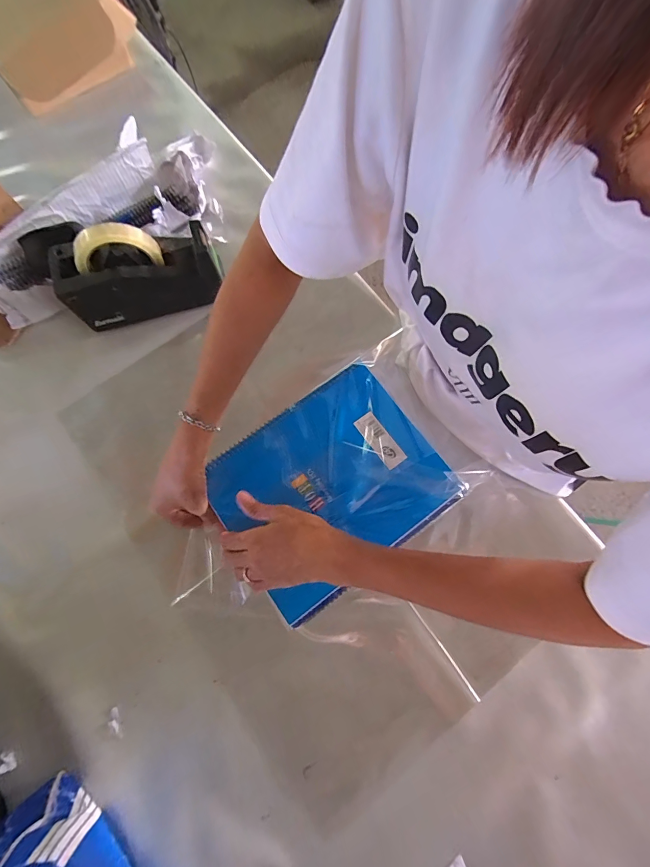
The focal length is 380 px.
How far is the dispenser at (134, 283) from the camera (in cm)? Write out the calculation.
Edge pixels: (53, 289), (213, 249)
True span ~ 22.2 cm
Apparent span = sqrt((213 - 53)**2 + (289 - 249)**2) = 165 px
Distance from the camera = focal length * true span / apparent span = 380 * 22.2 / 165 = 51.1 cm
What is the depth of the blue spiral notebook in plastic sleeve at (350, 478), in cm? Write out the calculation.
Edge pixels: (272, 601), (448, 464)
True span ~ 25.9 cm
Apparent span = sqrt((448 - 272)**2 + (601 - 464)**2) = 223 px
Distance from the camera = focal length * true span / apparent span = 380 * 25.9 / 223 = 44.1 cm
